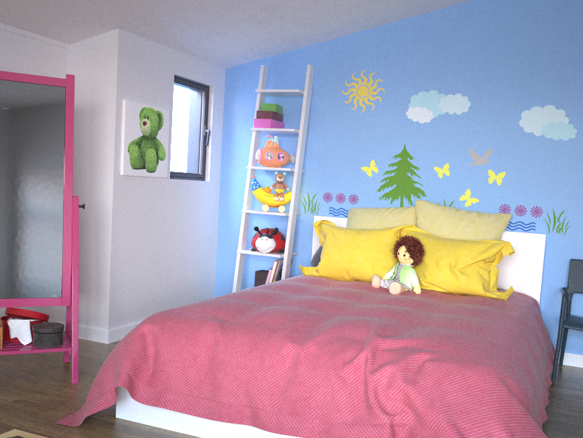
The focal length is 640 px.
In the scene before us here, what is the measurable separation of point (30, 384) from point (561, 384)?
2.78 meters

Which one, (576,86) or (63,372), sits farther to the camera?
(576,86)

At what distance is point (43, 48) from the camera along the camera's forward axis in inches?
148

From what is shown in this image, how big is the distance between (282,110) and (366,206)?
0.94 meters

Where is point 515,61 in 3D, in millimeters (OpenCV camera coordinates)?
(1407, -985, 4011)

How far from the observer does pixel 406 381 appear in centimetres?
213

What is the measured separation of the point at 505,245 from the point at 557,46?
52.8 inches

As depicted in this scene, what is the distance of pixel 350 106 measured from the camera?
447 centimetres

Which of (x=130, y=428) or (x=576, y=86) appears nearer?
(x=130, y=428)

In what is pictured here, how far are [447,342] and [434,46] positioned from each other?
2463 millimetres

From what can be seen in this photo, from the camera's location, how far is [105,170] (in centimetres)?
383

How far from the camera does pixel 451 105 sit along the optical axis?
418 centimetres

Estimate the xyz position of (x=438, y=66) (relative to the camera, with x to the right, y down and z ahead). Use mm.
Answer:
(967, -1001, 4210)

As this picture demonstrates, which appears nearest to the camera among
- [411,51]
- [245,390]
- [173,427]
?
[245,390]

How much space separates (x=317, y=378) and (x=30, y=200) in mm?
1742

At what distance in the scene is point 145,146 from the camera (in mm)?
4031

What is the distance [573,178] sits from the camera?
3.88 m

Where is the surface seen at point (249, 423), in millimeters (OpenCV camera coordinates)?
(-154, 753, 2346)

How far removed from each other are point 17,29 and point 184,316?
196 cm

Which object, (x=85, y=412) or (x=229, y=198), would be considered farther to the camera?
(x=229, y=198)

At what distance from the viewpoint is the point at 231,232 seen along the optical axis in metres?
4.88

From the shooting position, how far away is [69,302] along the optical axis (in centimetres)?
320

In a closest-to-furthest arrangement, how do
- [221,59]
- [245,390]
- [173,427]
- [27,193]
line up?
[245,390] < [173,427] < [27,193] < [221,59]
